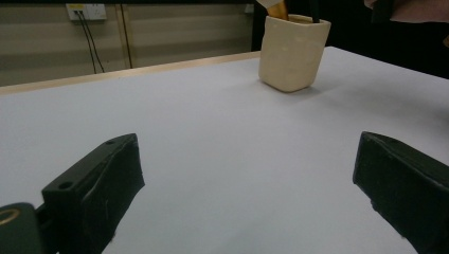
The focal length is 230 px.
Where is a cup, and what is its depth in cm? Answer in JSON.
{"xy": [294, 37], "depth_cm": 33.0}
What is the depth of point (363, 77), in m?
0.470
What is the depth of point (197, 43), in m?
1.658
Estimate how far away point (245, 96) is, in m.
0.363
